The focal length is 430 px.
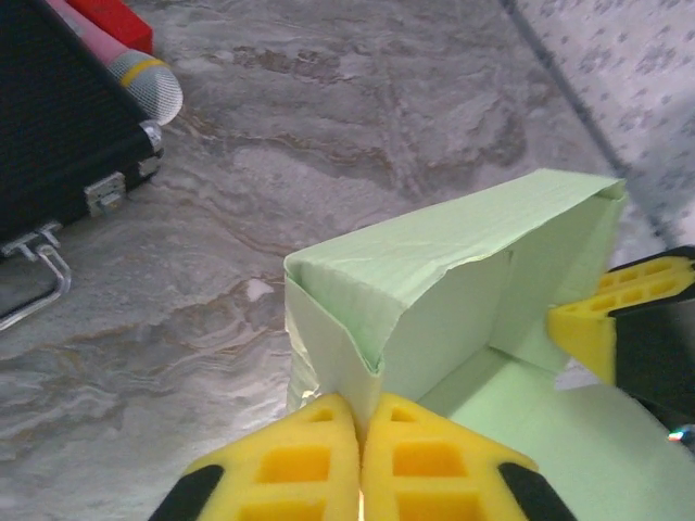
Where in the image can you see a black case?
(65, 121)

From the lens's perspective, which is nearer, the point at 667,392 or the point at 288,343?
the point at 667,392

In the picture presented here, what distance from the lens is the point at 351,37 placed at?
496 millimetres

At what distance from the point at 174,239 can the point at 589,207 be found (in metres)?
0.284

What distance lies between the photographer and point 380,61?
50.4 cm

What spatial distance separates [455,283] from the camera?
181 mm

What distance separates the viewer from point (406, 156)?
471 mm

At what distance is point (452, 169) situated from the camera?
49.6 centimetres

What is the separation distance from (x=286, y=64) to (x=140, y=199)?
8.40 inches

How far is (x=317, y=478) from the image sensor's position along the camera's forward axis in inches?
2.81

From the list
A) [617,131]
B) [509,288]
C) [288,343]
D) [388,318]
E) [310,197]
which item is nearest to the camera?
[388,318]

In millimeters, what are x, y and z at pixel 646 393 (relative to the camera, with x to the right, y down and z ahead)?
(124, 56, 178)

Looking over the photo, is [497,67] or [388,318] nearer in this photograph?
[388,318]

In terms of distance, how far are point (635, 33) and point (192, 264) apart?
2.352 feet

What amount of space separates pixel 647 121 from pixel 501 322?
644 mm

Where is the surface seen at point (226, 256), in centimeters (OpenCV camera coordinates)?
(-10.2, -0.4, 34.5)

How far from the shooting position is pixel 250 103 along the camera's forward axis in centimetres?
40.5

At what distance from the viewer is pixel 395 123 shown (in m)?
0.481
